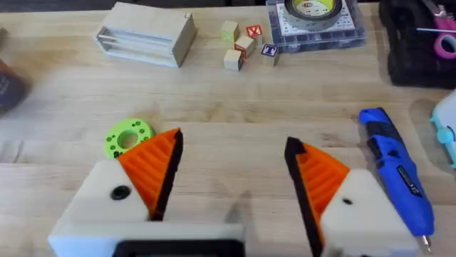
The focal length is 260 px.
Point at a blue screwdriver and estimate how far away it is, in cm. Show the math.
Pixel: (395, 168)
Edges: (368, 109), (428, 236)
Apparent span = √((428 - 368)² + (236 - 109)²) = 140 px
Physical span ≈ 20.1 cm
Distance from the camera = focal length × physical span / apparent span = 260 × 20.1 / 140 = 37.3 cm
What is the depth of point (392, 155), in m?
0.402
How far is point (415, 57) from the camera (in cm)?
44.8
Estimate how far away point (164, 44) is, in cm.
53.7
